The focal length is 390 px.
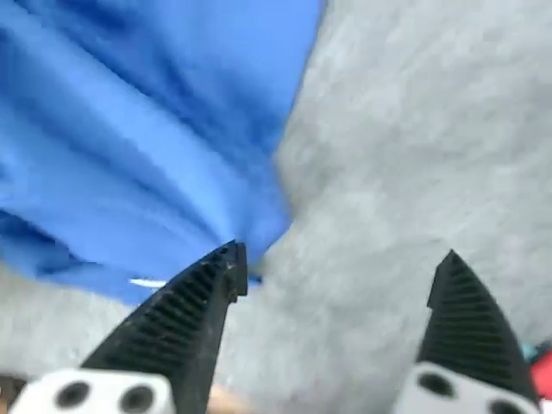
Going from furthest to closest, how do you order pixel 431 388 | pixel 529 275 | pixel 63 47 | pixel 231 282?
pixel 529 275, pixel 63 47, pixel 231 282, pixel 431 388

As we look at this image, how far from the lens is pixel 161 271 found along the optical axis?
221mm

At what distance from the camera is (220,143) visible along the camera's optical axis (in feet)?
0.590

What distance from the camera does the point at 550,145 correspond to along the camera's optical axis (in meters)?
0.167

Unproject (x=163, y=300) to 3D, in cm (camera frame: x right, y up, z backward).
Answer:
(-2.8, -2.6, -10.1)

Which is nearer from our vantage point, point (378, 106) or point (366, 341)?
point (378, 106)

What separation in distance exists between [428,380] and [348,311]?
15.9 cm

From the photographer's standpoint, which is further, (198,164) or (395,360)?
(395,360)

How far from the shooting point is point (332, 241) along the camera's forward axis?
0.203 metres

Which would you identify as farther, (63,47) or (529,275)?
(529,275)

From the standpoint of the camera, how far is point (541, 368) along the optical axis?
223mm

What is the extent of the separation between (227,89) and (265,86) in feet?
0.053

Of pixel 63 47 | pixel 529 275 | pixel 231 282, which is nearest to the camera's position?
pixel 231 282

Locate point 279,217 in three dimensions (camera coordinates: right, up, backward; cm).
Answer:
(0.4, -0.8, -19.3)

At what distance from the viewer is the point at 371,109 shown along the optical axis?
16.6cm

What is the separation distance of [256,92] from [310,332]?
148 mm

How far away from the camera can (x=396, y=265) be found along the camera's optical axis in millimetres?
208

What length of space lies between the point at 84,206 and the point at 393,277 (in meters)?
0.166

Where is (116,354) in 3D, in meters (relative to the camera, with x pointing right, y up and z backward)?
(-0.033, -0.033, -0.084)

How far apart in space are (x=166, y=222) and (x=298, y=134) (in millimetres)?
83

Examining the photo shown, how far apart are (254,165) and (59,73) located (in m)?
0.091

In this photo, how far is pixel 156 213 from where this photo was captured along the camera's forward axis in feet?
0.656

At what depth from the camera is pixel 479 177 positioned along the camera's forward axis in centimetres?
17.8
